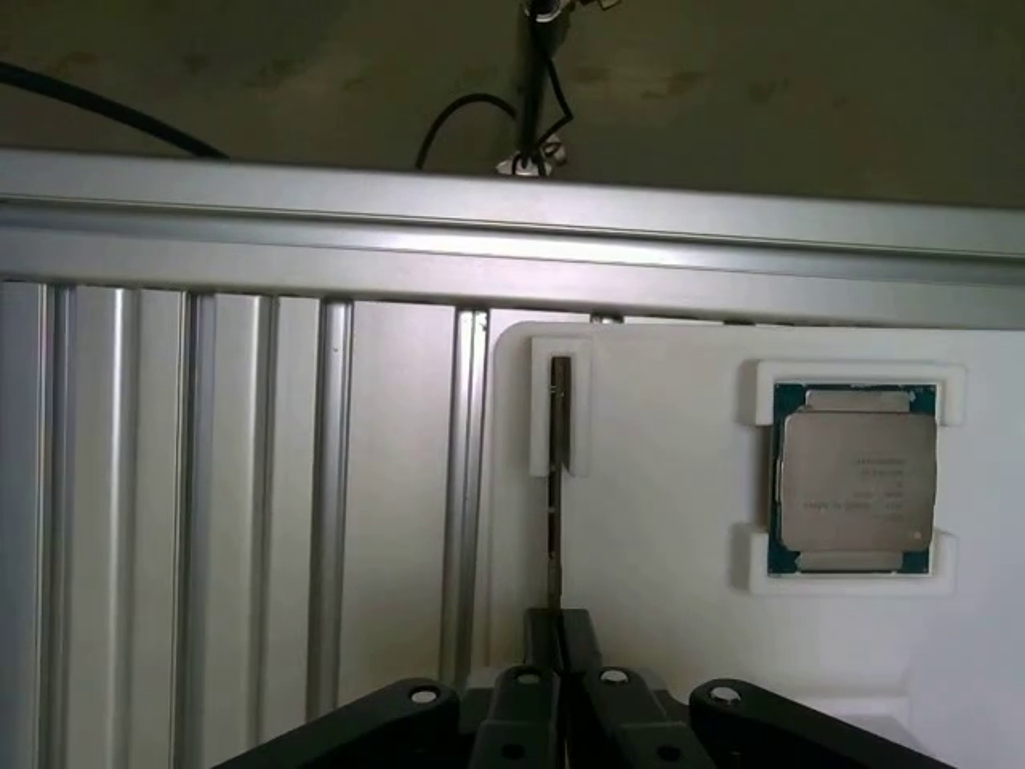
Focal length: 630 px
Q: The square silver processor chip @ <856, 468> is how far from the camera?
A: 17.0 centimeters
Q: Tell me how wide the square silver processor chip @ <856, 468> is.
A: 4.3 centimeters
